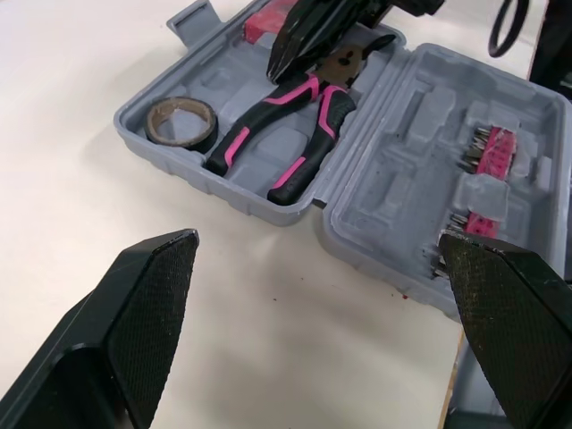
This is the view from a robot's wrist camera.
nearer the camera? the surface at (x=179, y=283) or the surface at (x=99, y=244)
A: the surface at (x=179, y=283) B: the surface at (x=99, y=244)

A

Please tell me the depth of the surface at (x=153, y=347) as seen from the camera.
A: 7.0 cm B: 3.9 cm

A

So how far away from us is the surface at (x=537, y=173) in this picture?
A: 12.2 cm B: 21.8 cm

B

Checking: how far is the surface at (x=525, y=402) from my camera right now?
A: 1.5 cm B: 4.0 cm C: 6.5 cm D: 2.5 cm

C

Depth reading at the surface at (x=425, y=146)?
A: 40.3 cm B: 22.3 cm

B

distance camera the surface at (x=293, y=38)
A: 22.2 cm B: 11.3 cm

A

Measure the surface at (x=179, y=283) to the surface at (x=425, y=146), straight line.
A: 84.1 cm B: 8.9 cm C: 18.8 cm D: 39.8 cm

C

